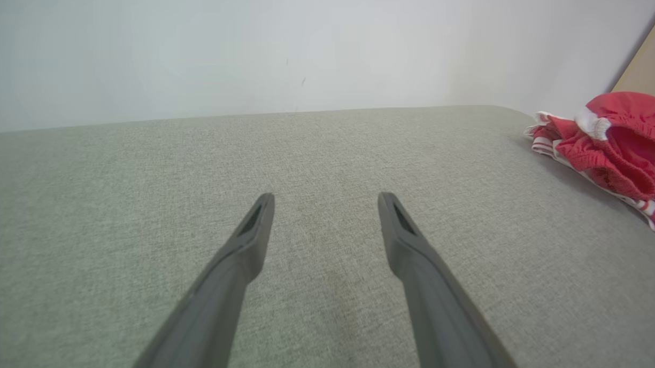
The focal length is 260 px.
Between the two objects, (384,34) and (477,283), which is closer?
(477,283)

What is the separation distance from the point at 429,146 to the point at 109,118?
47.7 cm

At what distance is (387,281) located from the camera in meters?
0.148

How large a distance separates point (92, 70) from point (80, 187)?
0.303 m

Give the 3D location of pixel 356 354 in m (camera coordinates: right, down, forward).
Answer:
(0.013, 0.076, 0.117)

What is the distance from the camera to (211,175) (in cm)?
19.7

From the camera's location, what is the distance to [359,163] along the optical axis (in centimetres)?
24.5

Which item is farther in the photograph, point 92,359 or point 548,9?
point 548,9

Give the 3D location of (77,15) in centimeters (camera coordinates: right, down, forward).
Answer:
(-33.3, -22.5, 31.1)

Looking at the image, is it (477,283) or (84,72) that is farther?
(84,72)

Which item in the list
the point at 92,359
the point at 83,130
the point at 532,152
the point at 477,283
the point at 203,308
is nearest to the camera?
the point at 203,308

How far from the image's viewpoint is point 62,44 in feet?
1.050

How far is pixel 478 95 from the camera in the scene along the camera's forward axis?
68.3 cm

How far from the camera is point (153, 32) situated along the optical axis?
0.357 metres

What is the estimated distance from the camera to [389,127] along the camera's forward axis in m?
0.348

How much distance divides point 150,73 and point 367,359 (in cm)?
46.6

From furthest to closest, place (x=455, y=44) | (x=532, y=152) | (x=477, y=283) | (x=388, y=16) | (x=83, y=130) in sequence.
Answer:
(x=455, y=44), (x=388, y=16), (x=532, y=152), (x=83, y=130), (x=477, y=283)

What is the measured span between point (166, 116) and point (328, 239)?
1.334 feet

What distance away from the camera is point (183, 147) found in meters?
0.231

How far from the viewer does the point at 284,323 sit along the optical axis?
0.396ft

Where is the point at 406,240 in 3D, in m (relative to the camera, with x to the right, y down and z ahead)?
(0.023, 0.017, 0.078)

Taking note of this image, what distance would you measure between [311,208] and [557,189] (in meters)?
0.263

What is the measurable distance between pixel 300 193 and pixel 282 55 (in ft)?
1.148
